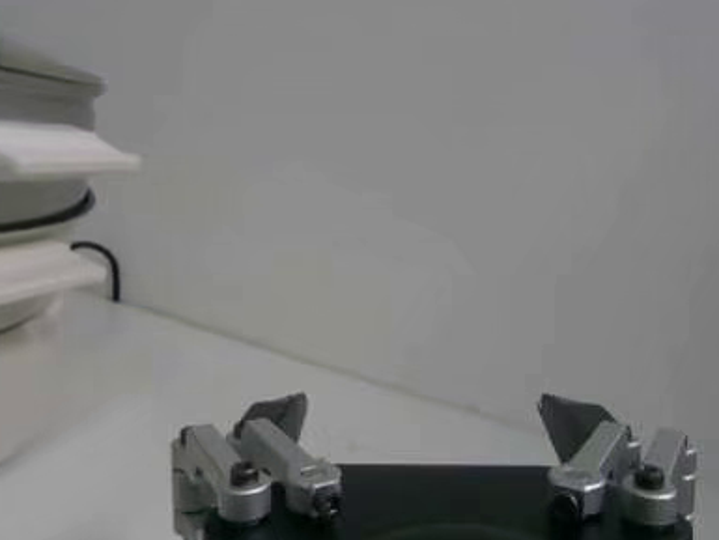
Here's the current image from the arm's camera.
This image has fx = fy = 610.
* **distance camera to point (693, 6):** 45 cm.
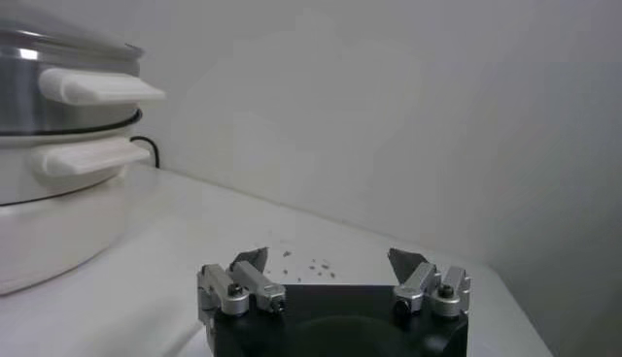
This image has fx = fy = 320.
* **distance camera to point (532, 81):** 46 cm.
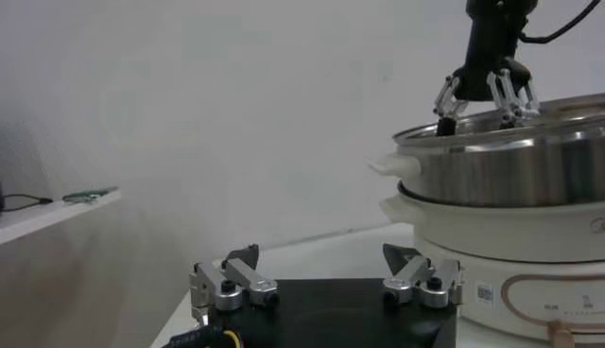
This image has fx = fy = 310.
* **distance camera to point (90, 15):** 66 cm.
